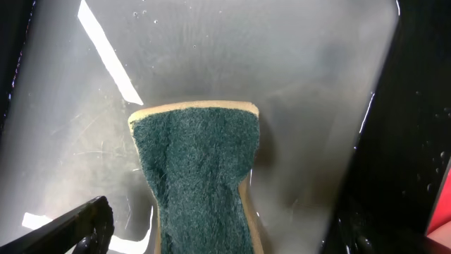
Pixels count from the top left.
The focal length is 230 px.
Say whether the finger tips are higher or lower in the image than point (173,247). higher
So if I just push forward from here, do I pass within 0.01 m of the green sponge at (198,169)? no
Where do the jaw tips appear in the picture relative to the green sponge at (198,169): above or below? below
